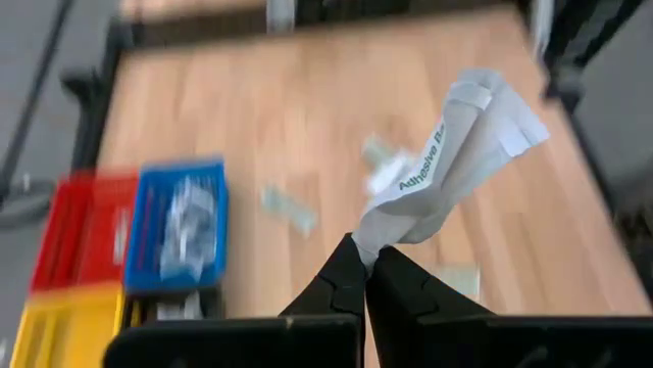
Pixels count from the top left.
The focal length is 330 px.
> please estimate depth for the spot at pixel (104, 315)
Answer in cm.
about 41.6 cm
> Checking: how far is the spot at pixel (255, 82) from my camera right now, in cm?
about 55.1 cm
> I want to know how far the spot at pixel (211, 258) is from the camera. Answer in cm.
about 41.1 cm
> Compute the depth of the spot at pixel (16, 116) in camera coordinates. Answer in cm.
about 162.2 cm
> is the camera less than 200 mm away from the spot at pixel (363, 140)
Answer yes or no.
no
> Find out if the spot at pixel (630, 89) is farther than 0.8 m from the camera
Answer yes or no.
no
